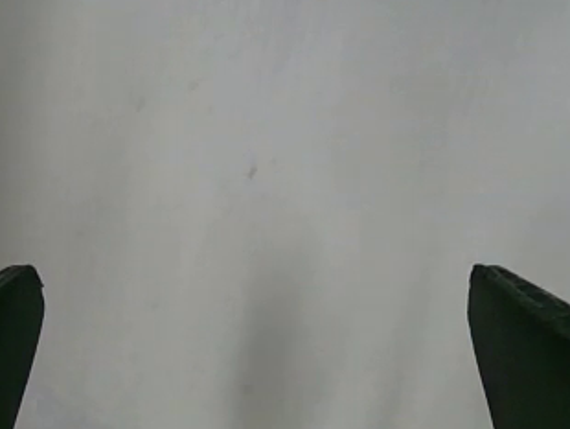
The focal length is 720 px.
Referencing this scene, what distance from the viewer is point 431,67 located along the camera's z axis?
0.250m

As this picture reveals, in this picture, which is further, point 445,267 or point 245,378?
point 245,378

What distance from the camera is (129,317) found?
0.936ft

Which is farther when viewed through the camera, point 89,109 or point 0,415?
point 89,109

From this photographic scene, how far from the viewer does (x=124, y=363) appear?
289 millimetres

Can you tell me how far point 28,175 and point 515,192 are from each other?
0.184 meters

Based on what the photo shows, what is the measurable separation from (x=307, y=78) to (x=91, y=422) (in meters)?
0.165

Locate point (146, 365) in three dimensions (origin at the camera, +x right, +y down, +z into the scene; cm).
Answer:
(-5.5, 6.0, 28.8)

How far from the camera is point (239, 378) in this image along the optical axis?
0.282m

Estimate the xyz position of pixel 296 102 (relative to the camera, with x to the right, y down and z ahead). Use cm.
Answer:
(0.4, -4.0, 25.9)

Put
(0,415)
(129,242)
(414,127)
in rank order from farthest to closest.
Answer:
1. (129,242)
2. (414,127)
3. (0,415)

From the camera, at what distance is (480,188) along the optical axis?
10.03 inches

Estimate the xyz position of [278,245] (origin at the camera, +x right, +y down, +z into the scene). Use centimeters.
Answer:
(-0.2, 1.2, 27.0)

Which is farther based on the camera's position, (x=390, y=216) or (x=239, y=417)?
(x=239, y=417)

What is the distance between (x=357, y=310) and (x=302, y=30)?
10.4 centimetres

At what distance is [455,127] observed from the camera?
252 mm

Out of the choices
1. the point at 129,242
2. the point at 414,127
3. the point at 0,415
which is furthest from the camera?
the point at 129,242

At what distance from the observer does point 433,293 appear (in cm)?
26.4

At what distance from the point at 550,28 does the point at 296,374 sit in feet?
0.507

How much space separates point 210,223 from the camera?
0.273 metres

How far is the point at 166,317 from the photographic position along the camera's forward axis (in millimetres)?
283

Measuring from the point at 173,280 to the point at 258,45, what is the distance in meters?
0.095

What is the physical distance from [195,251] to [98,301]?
0.046m
